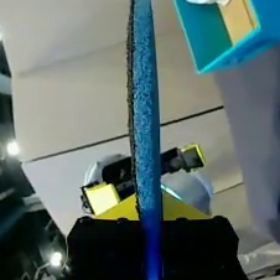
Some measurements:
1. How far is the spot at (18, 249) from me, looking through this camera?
17.8 ft
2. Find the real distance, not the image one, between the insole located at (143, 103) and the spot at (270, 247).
5.2 ft
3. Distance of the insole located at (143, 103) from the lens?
0.3 ft
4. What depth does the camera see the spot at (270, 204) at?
2.6 ft
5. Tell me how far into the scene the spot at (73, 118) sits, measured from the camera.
5.6 ft
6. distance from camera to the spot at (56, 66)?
5.9 ft
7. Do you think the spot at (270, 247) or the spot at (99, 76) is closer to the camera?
The spot at (270, 247)
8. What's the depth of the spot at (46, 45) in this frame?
5.8 ft
